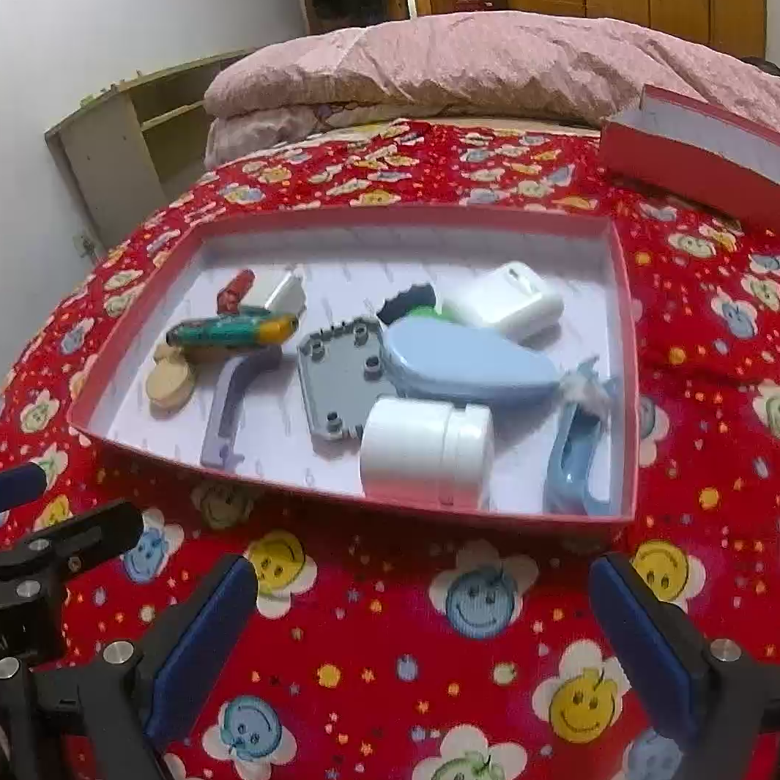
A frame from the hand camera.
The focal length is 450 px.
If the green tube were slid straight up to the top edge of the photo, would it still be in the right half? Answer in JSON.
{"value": "no"}
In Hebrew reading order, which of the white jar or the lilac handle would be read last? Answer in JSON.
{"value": "the lilac handle"}
